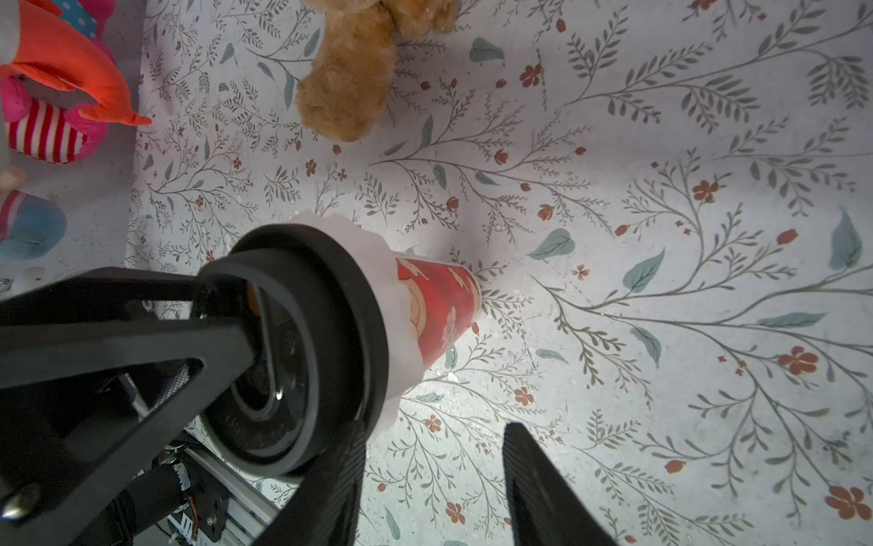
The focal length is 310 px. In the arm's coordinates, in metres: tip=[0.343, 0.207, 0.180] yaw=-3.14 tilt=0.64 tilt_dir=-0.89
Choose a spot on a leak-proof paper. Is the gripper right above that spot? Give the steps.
Leak-proof paper: pixel (399, 373)
Going straight down, the gripper lands at: (522, 339)
Gap right in the picture ≈ -0.019 m
Gap up in the picture ≈ 0.015 m (as if seen from straight overhead; perspective puts the point's pixel below the landing spot)
Picture right, in the arm's axes = (cos(yaw), sin(yaw)) = (cos(-3.14), sin(-3.14)) = (-1.000, -0.002)
Picture up, in the arm's axes = (-sin(yaw), cos(yaw)) = (0.002, -1.000)
Move = gap right × picture right + gap up × picture up = -0.019 × (-1.000, -0.002) + 0.015 × (0.002, -1.000) = (0.019, -0.015) m
Goal = tip + move = (0.343, 0.207) + (0.019, -0.015) = (0.362, 0.192) m
Distance to move = √(0.019² + (-0.015)²) = 0.024 m
Lined up (within 0.02 m)? 0.024 ≥ 0.02, so no
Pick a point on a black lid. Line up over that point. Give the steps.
Black lid: pixel (331, 308)
Going straight down, the gripper lands at: (522, 339)
Gap right in the picture ≈ -0.032 m
Gap up in the picture ≈ 0.038 m
Picture right, in the arm's axes = (cos(yaw), sin(yaw)) = (cos(-3.14), sin(-3.14)) = (-1.000, -0.002)
Picture up, in the arm's axes = (-sin(yaw), cos(yaw)) = (0.002, -1.000)
Move = gap right × picture right + gap up × picture up = -0.032 × (-1.000, -0.002) + 0.038 × (0.002, -1.000) = (0.032, -0.038) m
Goal = tip + move = (0.343, 0.207) + (0.032, -0.038) = (0.375, 0.169) m
Distance to move = √(0.032² + (-0.038)²) = 0.050 m
Lined up to begin with (within 0.02 m)? 0.050 ≥ 0.02, so no
